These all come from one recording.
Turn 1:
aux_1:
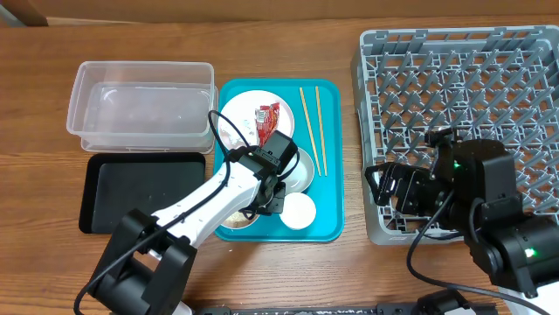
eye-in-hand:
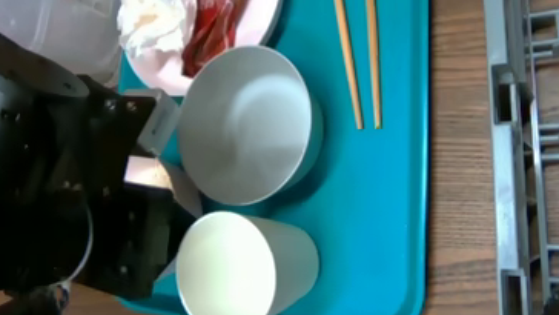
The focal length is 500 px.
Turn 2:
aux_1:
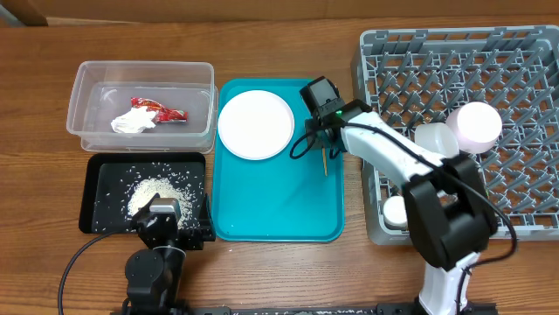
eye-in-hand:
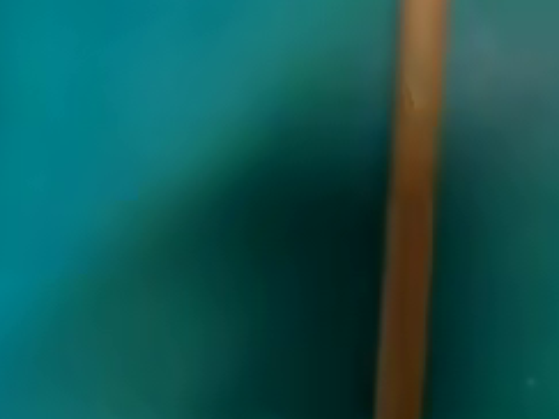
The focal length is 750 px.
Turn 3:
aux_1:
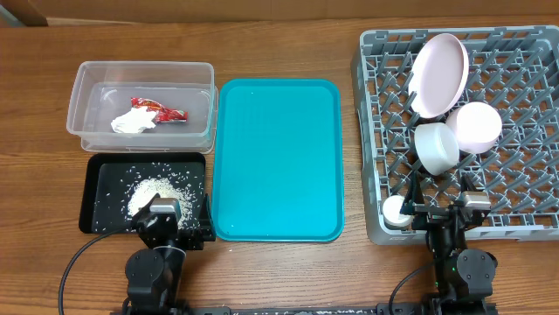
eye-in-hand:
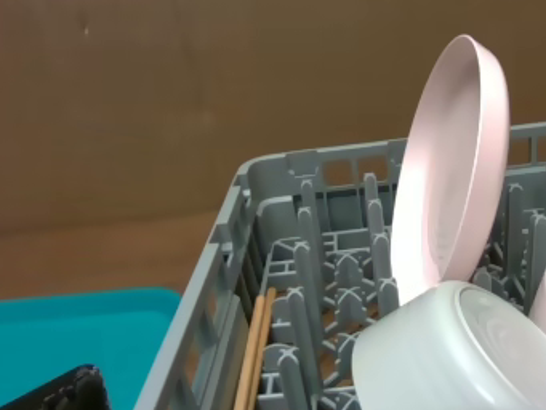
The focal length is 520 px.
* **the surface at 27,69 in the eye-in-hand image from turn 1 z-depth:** 224 mm
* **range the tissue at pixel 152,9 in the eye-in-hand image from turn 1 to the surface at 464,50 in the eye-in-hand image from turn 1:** 283 mm
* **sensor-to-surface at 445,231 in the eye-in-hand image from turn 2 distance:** 112 mm
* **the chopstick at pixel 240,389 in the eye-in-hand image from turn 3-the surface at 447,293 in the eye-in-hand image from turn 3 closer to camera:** the surface at 447,293 in the eye-in-hand image from turn 3
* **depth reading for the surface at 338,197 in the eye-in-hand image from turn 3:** 488 mm
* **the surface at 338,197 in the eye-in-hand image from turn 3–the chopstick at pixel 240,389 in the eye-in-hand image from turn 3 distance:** 218 mm
